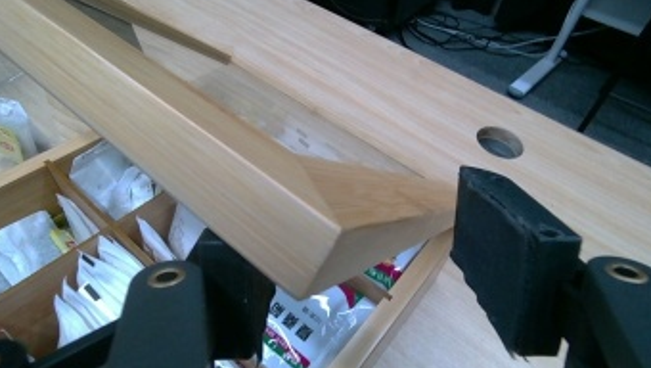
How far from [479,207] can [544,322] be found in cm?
2.4

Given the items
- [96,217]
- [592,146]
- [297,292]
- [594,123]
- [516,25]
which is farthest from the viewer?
[516,25]

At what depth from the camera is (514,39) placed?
212.0 cm

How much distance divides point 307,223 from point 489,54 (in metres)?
2.19

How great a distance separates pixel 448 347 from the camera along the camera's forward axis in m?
0.28

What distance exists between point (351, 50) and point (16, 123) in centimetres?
35.9

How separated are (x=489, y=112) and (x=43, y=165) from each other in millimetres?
423

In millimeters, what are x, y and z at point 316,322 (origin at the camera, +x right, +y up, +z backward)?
(-4, -70, -214)

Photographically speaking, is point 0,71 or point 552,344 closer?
point 552,344

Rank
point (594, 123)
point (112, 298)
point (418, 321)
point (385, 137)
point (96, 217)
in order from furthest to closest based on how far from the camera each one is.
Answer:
point (594, 123) > point (385, 137) > point (418, 321) > point (96, 217) > point (112, 298)

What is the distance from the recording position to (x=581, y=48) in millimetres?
2076

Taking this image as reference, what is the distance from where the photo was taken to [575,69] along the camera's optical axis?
1953 mm

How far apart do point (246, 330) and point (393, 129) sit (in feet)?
1.21

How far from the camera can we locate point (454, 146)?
42.0cm

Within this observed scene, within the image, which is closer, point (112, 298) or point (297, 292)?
point (297, 292)

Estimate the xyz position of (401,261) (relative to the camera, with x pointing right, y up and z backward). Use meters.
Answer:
(0.044, -0.045, -0.242)

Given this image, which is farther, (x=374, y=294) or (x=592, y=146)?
(x=592, y=146)

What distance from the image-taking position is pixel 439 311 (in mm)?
297

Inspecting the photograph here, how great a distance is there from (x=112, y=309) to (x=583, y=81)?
2.20 m

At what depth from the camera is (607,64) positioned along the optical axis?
6.602 ft

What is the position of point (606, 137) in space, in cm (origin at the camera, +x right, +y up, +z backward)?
(113.5, 18.9, -164.8)

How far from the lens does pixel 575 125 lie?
5.443 ft

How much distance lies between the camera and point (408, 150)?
0.41m
